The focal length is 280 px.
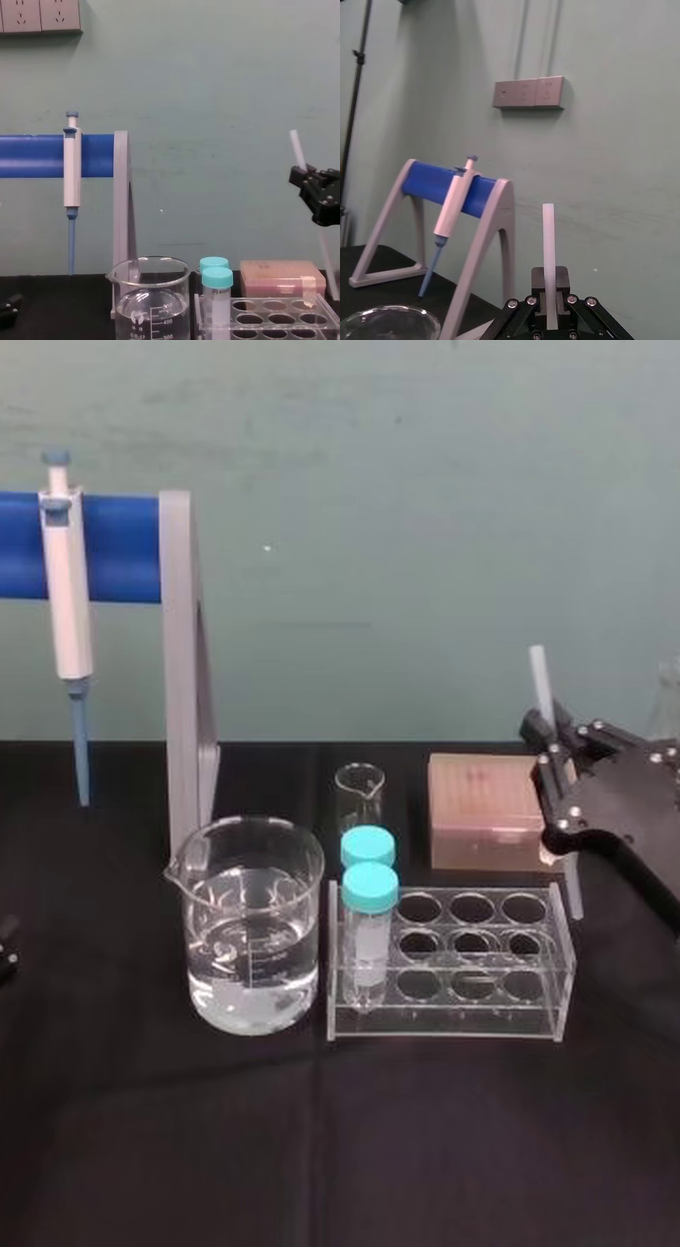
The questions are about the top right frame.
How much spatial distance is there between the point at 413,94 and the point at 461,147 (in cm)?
44.9

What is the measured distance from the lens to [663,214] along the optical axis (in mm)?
617

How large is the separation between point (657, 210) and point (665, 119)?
0.712 feet

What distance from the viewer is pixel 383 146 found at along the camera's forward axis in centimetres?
148.9

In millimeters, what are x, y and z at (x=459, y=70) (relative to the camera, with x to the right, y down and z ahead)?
(-200, -398, 1139)

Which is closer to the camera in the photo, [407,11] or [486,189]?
[486,189]

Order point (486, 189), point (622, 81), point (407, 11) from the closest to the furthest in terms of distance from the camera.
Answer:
1. point (486, 189)
2. point (622, 81)
3. point (407, 11)

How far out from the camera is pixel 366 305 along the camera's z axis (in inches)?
20.65

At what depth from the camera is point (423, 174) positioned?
594mm

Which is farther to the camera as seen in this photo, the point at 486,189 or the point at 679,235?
the point at 679,235

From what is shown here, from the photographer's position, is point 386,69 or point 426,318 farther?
point 386,69

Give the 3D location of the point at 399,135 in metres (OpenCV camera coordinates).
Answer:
(-0.529, -0.169, 1.394)

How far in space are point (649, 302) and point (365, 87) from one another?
5.732 ft

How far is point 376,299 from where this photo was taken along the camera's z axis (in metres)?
0.545

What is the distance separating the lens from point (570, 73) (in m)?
0.806

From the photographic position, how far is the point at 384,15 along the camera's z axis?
5.201ft

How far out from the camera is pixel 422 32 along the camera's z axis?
133.2 cm

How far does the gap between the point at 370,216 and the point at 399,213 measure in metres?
0.296

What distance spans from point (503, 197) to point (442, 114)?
32.80 inches

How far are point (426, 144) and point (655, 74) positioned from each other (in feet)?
3.063

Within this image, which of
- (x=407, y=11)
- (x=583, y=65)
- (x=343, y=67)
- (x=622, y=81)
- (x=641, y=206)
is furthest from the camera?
(x=343, y=67)

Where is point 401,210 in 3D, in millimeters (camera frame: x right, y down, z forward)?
(-501, 186, 1331)

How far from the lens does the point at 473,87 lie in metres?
1.071
